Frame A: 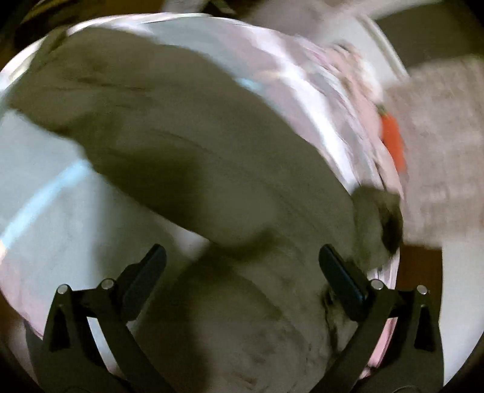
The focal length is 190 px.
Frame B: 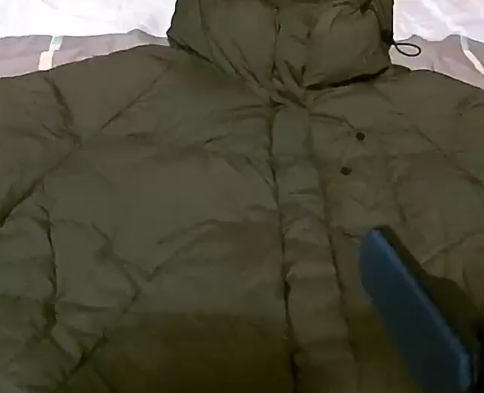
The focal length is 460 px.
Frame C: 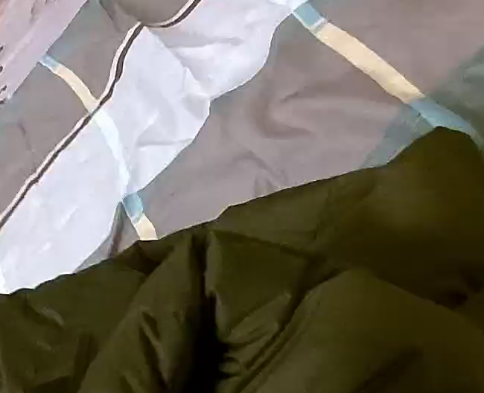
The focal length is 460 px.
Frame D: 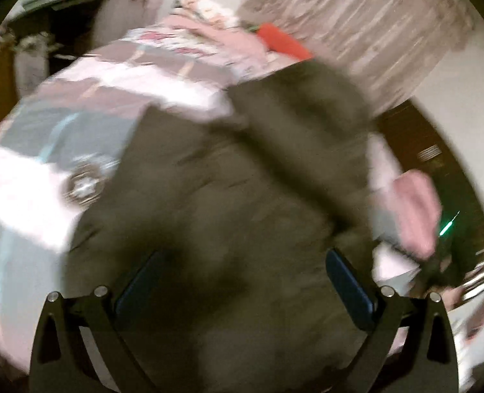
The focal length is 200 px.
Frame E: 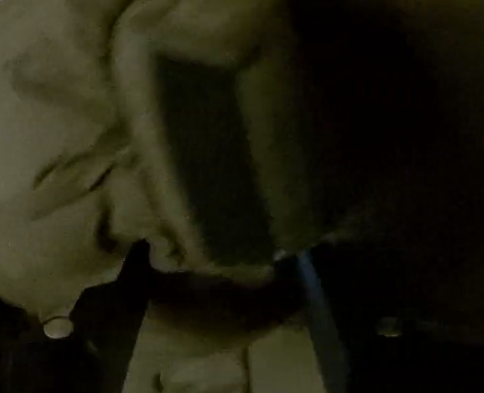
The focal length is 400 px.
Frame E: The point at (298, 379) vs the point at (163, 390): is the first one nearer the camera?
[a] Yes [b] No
[a] Yes
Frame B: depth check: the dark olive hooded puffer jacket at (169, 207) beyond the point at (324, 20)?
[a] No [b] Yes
[a] No
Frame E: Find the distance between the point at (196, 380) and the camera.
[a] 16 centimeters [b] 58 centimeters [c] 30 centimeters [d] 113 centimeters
[a] 16 centimeters
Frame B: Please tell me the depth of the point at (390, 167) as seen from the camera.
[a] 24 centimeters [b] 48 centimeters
[b] 48 centimeters
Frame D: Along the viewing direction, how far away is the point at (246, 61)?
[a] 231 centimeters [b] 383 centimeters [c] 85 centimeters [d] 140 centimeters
[c] 85 centimeters
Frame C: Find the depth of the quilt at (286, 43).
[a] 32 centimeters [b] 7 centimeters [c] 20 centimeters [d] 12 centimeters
[a] 32 centimeters
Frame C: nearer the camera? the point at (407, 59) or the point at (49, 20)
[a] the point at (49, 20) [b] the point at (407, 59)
[b] the point at (407, 59)
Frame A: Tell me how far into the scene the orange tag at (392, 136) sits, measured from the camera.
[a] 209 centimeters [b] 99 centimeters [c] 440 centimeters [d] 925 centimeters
[b] 99 centimeters
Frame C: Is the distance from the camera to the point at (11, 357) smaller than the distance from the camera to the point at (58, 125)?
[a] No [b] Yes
[b] Yes
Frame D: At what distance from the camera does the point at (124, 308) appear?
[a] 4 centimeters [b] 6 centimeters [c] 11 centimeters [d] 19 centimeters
[b] 6 centimeters
